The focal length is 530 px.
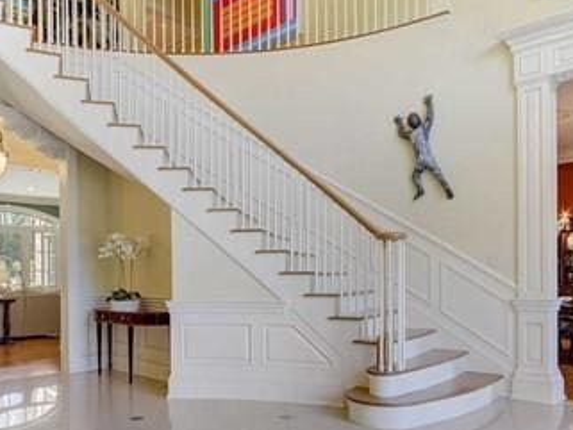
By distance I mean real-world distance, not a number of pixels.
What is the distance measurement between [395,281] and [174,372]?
7.32 ft

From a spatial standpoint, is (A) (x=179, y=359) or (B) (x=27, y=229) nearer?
(A) (x=179, y=359)

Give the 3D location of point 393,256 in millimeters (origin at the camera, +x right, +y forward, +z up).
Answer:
(887, 4382, -354)

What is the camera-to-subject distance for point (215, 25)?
7.39 meters

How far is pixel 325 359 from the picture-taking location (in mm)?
4505

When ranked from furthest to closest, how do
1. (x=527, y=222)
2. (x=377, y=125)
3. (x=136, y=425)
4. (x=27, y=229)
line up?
(x=27, y=229)
(x=377, y=125)
(x=527, y=222)
(x=136, y=425)

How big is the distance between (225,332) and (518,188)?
115 inches

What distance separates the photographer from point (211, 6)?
24.7 ft

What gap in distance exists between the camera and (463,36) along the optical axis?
17.0ft

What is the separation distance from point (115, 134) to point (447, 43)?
10.7 feet

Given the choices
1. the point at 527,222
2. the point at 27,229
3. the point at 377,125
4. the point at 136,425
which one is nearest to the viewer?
the point at 136,425

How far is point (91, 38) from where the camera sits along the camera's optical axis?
589 centimetres

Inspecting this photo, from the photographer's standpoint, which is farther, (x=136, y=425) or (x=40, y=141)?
(x=40, y=141)

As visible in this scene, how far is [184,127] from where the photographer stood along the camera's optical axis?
5.53m

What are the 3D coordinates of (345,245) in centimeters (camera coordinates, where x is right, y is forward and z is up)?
(55, 493, -30)

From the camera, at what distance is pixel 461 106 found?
5.12 metres

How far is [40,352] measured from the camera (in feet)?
25.3

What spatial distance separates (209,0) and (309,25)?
1.83 m

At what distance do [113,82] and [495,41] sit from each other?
370 centimetres

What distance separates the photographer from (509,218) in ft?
15.6

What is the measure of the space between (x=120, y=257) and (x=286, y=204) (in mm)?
2462

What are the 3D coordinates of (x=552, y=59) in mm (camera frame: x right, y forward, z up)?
(2227, 4642, 1273)

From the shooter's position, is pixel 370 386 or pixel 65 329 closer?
pixel 370 386
